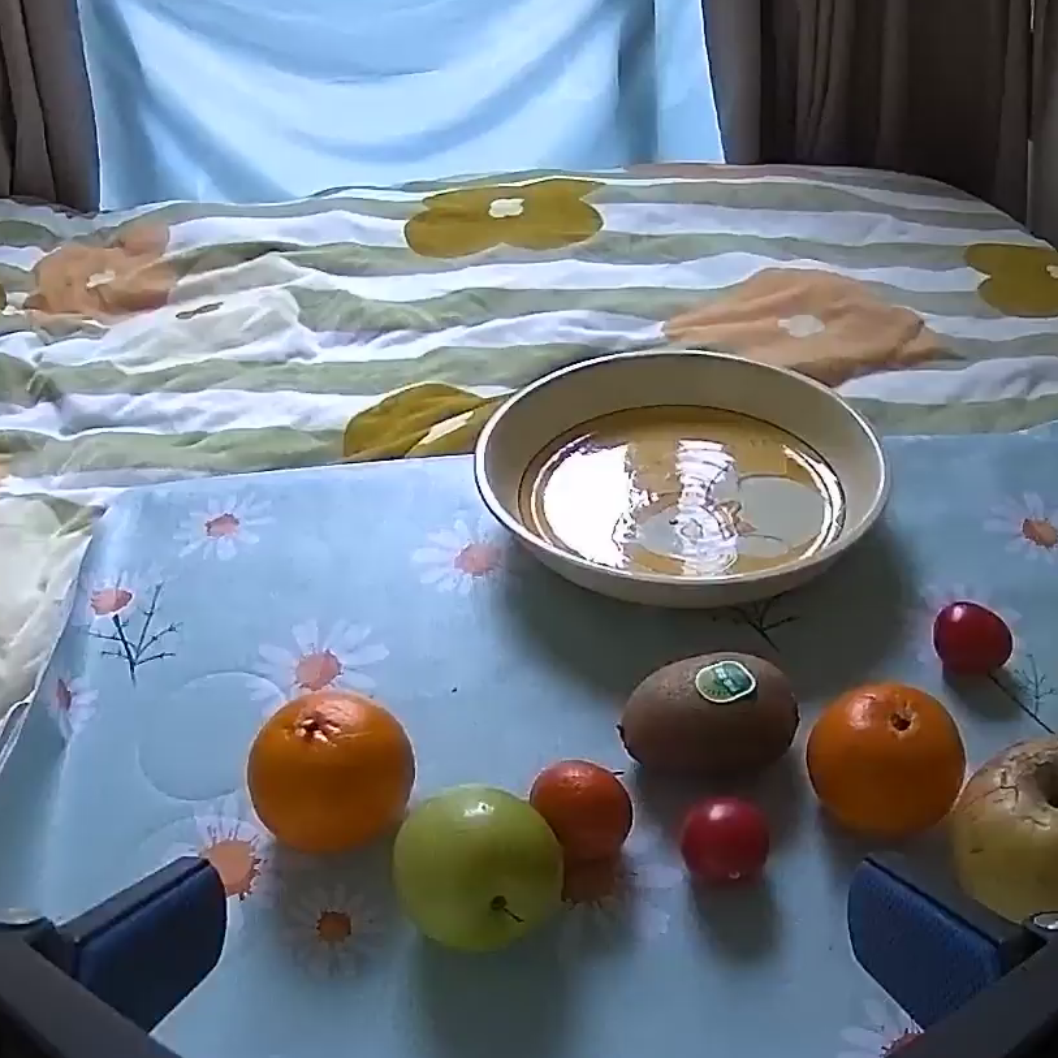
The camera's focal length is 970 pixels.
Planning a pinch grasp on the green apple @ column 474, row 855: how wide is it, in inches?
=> 2.1 in.
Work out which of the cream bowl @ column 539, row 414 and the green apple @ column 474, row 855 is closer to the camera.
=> The green apple.
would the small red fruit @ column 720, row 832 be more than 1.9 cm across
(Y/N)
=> Y.
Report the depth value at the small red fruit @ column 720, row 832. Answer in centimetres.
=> 32.0 cm.
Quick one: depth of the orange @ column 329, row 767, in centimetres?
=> 32.7 cm.
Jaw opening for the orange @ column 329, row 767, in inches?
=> 2.3 in.
